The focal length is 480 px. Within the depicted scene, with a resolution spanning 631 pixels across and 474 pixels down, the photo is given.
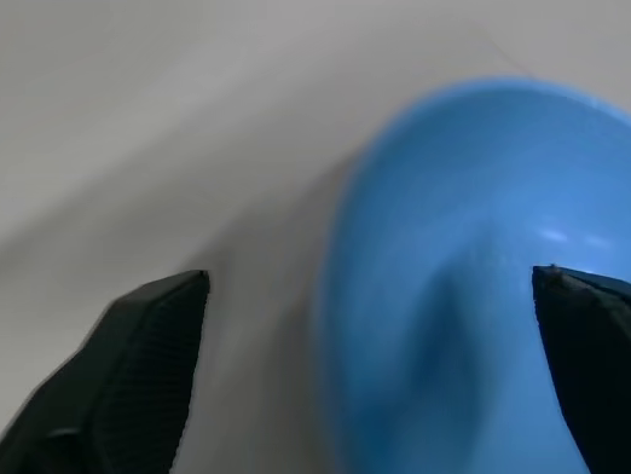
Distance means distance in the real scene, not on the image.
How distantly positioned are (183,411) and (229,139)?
9.1 cm

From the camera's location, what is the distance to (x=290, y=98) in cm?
16.4

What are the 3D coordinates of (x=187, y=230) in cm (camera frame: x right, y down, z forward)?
(-3.5, -0.2, 13.1)

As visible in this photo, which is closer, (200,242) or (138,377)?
(138,377)

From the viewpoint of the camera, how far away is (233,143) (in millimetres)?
149

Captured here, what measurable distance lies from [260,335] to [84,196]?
0.060 metres

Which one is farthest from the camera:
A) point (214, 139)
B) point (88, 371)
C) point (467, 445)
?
point (214, 139)

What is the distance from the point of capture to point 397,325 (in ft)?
0.415

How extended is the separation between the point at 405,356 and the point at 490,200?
0.054 metres

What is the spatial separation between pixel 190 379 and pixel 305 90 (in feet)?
0.374

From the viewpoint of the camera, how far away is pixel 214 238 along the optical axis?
0.432 feet

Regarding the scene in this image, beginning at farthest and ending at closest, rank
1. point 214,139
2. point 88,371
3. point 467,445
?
point 214,139 > point 467,445 > point 88,371

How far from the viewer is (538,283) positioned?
9.8cm

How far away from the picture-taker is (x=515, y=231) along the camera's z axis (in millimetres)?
145

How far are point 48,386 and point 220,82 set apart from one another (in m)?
0.118

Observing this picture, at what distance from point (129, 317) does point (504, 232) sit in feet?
0.366

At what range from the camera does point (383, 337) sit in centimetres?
12.3

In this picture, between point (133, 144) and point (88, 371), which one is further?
point (133, 144)

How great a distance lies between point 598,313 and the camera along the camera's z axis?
0.074 m

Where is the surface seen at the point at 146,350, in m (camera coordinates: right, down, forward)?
(-0.025, 0.017, 0.070)

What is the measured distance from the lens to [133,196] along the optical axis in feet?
0.430

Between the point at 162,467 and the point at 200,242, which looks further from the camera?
the point at 200,242

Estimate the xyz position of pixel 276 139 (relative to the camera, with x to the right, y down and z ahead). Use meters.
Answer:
(-0.013, -0.031, 0.154)
